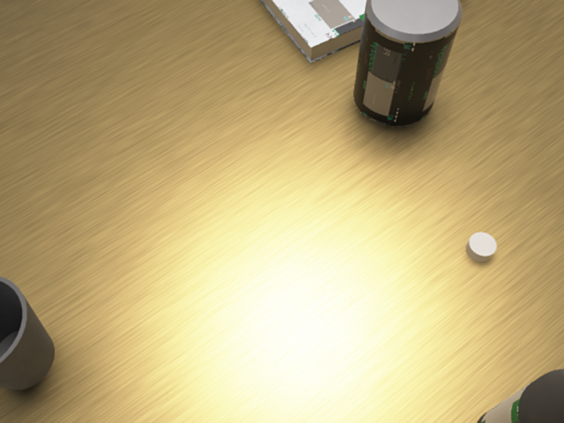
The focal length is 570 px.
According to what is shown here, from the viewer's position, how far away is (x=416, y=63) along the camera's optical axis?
0.455m

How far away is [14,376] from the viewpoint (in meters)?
0.378

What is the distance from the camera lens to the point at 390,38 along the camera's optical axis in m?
0.440

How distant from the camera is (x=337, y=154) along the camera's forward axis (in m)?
0.515

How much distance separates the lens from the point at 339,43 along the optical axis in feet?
1.877

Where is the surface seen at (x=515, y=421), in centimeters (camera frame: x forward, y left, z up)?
(32.1, -12.8, -11.5)

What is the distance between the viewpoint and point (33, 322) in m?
0.376

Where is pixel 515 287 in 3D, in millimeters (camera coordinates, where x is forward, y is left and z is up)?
(451, -179, -58)

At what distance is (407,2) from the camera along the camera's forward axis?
0.452 metres

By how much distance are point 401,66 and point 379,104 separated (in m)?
0.051

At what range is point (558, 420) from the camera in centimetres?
28.8

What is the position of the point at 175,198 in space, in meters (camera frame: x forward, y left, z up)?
(0.495, 0.092, 0.011)

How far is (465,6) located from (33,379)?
1.761 feet

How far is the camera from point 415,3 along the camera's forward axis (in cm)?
45.1

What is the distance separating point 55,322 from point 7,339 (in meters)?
0.037

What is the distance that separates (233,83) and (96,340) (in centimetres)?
27.5
